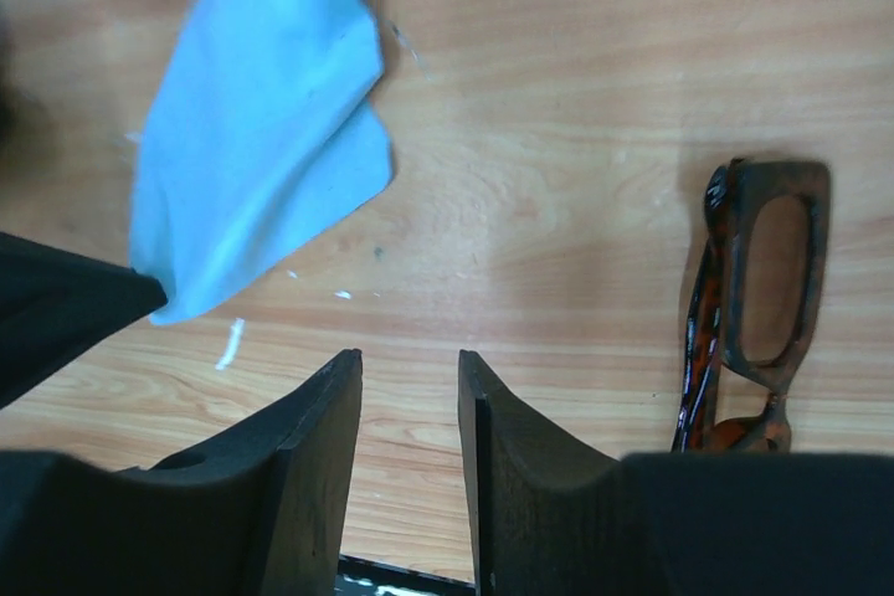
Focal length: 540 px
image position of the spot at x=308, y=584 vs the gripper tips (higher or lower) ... Lower
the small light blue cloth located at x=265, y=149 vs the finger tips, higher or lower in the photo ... Higher
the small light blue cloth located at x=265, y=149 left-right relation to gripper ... Left
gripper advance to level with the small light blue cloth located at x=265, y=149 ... 9.2 cm
